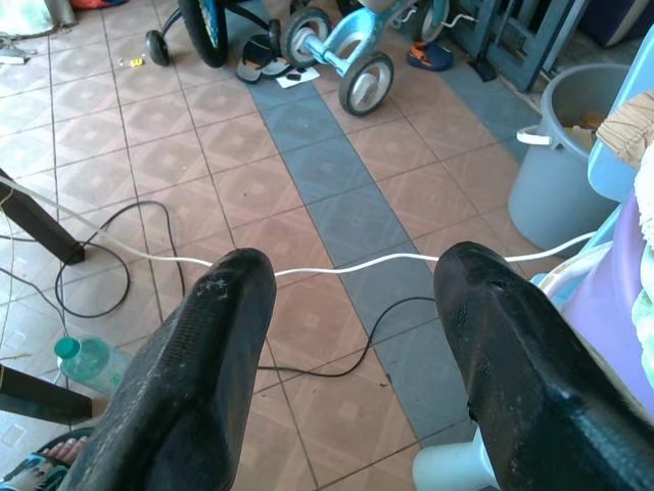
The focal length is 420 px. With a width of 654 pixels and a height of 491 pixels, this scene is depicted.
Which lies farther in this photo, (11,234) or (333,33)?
(333,33)

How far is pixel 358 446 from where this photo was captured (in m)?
0.761

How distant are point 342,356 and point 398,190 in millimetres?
433

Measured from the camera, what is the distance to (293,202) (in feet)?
3.348

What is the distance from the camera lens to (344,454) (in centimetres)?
75.4

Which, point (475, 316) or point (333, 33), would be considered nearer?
point (475, 316)

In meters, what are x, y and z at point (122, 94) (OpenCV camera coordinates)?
(-0.622, -0.448, 1.217)

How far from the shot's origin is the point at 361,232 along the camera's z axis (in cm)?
97.4

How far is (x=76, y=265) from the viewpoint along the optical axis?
0.935m

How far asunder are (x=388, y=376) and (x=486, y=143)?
0.678 metres

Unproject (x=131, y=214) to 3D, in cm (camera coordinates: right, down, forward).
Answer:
(-48.9, -7.6, 100.3)

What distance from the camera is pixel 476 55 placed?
1.258m

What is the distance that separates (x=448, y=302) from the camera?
0.310 ft

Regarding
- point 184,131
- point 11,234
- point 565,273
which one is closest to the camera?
point 565,273

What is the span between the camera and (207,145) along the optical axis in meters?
1.113

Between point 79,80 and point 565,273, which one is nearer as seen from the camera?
point 565,273

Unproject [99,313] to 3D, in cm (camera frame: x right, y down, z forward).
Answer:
(-49.7, 14.6, 87.9)

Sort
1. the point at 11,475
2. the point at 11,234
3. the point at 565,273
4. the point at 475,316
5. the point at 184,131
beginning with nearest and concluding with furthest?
the point at 475,316 → the point at 565,273 → the point at 11,475 → the point at 11,234 → the point at 184,131

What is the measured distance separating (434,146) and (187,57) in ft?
2.726

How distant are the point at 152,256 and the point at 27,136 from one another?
0.568 meters

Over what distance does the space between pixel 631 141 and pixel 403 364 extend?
0.630 metres

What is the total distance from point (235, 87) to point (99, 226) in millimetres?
561

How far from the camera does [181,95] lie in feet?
3.987
